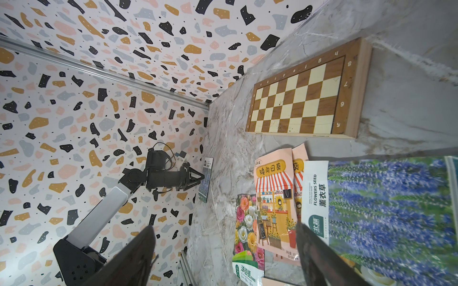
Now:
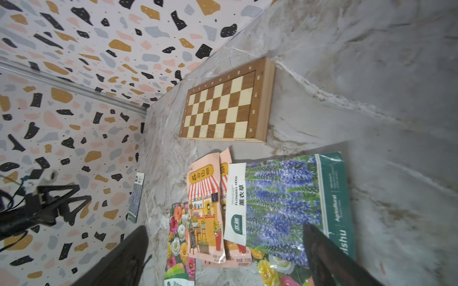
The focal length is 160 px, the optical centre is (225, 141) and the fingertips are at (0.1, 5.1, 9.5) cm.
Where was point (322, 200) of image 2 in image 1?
[455, 216]
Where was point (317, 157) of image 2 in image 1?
[448, 161]
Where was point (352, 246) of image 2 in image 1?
out of view
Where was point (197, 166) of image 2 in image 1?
[266, 161]
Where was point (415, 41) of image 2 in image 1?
out of view
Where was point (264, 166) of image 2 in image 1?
[355, 167]
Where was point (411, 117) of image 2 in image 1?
out of view
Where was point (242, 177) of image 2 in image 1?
[323, 176]
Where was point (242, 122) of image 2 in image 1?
[325, 116]
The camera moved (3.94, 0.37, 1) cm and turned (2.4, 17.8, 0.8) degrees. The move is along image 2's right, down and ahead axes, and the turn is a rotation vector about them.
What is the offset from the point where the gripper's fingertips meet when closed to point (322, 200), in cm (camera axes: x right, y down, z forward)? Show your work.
In image 1: (455, 216)
Lens distortion: small
With the camera's turn undone = (455, 216) rotated by (-2.4, -17.8, -0.8) degrees = (350, 199)
Parallax in x = 350 − 322 = 28 px
Pixels from centre = 350 − 225 = 125 px
Depth = (focal length × move right − pixels from centre × move ahead) / parallax = (160 × 3.94 − 125 × 1) / 28 = (630.4 − 125) / 28 = 505.4 / 28 = 18.1 cm
Right of the camera ≈ 10.9 cm
Down from the camera ≈ 6.1 cm
From the fingertips = (right, down, depth) − fingertips = (10.9, 6.1, 18.1) − (0.1, 5.1, 9.5) = (10.8, 1.0, 8.6) cm
Between the fingers? no
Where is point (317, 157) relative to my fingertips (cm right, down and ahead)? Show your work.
In image 1: (448, 161)
Lens distortion: small
With the camera's turn undone = (448, 161) rotated by (-2.4, -17.8, -0.8) degrees = (344, 159)
Parallax in x = 344 − 317 = 27 px
Pixels from centre = 344 − 225 = 119 px
Depth = (focal length × move right − pixels from centre × move ahead) / parallax = (160 × 3.94 − 119 × 1) / 27 = (630.4 − 119) / 27 = 511.4 / 27 = 18.9 cm
Right of the camera = (x − centre x) × depth / focal length = (317 − 225) × 18.9 / 160 = 10.9 cm
Down from the camera = (y − centre y) × depth / focal length = (157 − 141) × 18.9 / 160 = 1.9 cm
From the fingertips = (right, down, depth) − fingertips = (10.9, 1.9, 18.9) − (0.1, 5.1, 9.5) = (10.8, -3.2, 9.4) cm
Between the fingers? no
